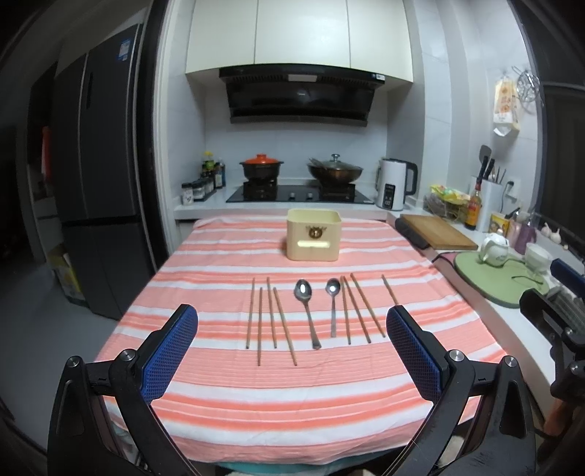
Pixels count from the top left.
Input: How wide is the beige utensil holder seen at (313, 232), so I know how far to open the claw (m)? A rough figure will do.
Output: I'd put it at 0.16 m.
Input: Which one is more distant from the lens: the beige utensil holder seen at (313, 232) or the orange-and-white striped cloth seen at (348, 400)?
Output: The beige utensil holder sits farther back.
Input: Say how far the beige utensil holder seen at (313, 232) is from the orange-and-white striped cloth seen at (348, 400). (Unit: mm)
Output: Roughly 459 mm in a straight line.
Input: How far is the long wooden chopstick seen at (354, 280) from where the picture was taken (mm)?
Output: 588 mm or so.
